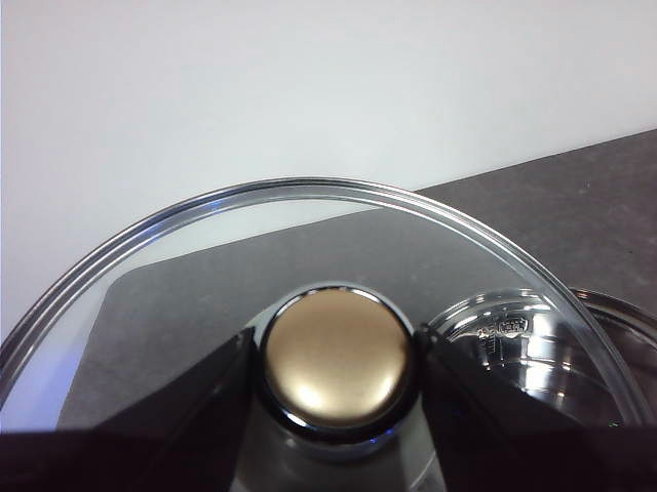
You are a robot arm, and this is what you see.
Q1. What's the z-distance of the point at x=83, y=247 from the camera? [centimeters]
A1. 81.1 cm

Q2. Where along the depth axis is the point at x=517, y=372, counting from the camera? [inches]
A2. 17.0 in

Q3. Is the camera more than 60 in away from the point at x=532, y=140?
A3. Nope

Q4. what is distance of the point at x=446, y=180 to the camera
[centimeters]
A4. 85.1 cm

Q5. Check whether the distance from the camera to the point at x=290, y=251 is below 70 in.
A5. Yep

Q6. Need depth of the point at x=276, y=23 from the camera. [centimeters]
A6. 65.7 cm

